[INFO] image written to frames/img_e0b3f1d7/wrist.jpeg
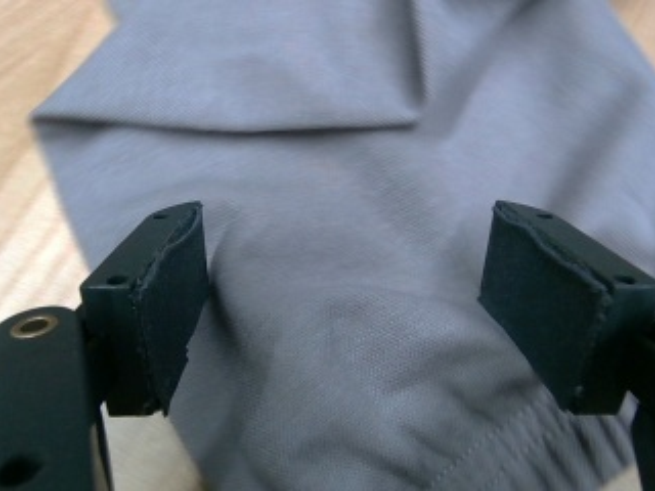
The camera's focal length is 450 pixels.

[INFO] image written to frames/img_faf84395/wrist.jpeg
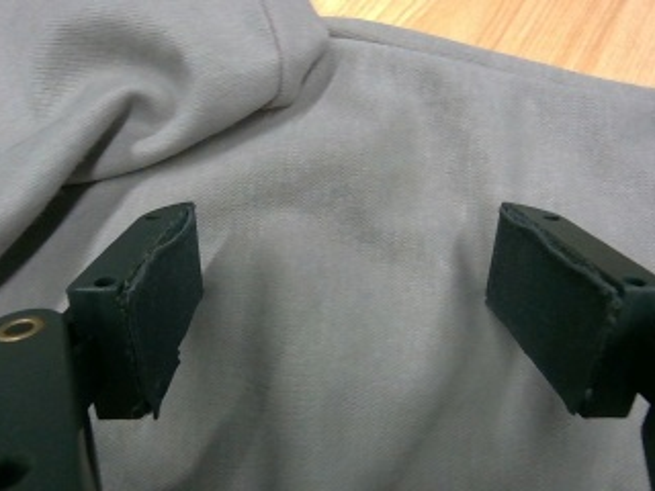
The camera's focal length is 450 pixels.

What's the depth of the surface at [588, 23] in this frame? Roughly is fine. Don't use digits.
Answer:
Nineteen centimetres.
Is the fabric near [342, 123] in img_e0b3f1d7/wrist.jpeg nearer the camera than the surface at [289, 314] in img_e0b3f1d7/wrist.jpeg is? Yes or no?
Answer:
No.
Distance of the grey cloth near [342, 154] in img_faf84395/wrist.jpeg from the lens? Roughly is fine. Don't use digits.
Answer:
Fifteen centimetres.
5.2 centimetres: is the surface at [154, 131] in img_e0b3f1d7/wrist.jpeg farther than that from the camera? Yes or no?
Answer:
Yes.
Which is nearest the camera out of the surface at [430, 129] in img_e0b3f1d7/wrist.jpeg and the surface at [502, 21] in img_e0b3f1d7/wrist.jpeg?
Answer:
The surface at [430, 129] in img_e0b3f1d7/wrist.jpeg.
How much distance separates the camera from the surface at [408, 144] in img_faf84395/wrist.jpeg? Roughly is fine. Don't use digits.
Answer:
Sixteen centimetres.
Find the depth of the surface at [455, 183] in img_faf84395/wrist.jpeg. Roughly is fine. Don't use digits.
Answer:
Sixteen centimetres.
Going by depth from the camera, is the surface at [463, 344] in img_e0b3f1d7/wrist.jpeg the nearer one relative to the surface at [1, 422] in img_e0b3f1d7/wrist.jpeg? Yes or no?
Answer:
No.
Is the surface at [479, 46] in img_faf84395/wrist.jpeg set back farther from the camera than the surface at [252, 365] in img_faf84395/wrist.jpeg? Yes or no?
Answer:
Yes.
